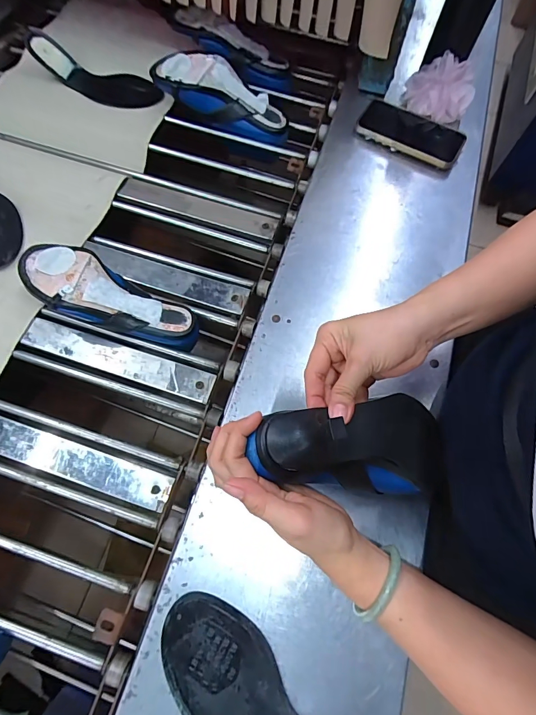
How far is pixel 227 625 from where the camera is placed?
1.163 ft

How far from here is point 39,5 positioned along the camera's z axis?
76.7cm

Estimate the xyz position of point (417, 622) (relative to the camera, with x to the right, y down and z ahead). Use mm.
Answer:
(106, 187, 267)

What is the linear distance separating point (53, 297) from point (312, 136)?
0.512 metres

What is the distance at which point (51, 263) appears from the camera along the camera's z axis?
468 mm

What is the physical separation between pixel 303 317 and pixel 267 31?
0.531 m

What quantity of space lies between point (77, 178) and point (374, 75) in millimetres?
509

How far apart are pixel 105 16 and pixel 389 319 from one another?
86.5cm

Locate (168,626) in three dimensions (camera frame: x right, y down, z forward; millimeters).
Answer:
(-92, 248, 348)

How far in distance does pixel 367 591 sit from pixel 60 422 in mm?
383

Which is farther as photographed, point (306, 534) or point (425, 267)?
point (425, 267)

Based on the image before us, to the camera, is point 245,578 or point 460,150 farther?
point 460,150

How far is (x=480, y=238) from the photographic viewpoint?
1585mm

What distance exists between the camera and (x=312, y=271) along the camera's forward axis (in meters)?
0.515

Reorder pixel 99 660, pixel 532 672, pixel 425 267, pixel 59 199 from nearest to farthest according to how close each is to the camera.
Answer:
pixel 532 672 < pixel 99 660 < pixel 425 267 < pixel 59 199

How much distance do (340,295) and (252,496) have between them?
0.316 metres

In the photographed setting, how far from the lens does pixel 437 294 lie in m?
0.318

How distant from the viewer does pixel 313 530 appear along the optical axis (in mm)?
262

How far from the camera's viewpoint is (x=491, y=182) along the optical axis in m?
1.507

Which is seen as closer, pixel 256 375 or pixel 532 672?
pixel 532 672

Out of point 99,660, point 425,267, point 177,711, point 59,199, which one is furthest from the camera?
point 59,199

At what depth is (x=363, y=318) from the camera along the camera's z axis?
0.324 meters

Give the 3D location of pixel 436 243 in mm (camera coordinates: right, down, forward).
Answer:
(241, -163, 539)
